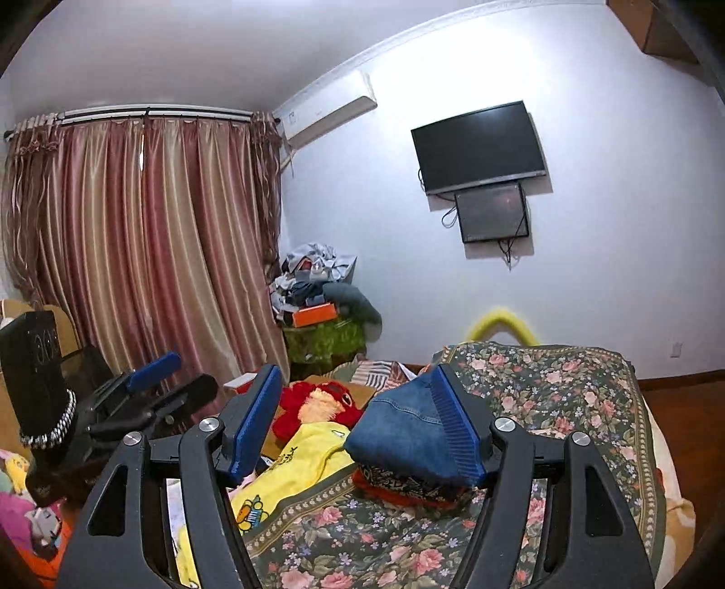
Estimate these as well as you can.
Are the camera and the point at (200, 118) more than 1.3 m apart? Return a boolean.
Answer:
True
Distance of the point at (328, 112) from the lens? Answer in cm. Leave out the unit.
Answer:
170.4
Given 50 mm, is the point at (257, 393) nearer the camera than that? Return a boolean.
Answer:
False
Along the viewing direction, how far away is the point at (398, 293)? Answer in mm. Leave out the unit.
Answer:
1901
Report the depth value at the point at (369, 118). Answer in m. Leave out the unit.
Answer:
1.663
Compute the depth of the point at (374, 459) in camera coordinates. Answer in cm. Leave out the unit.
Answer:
43.2
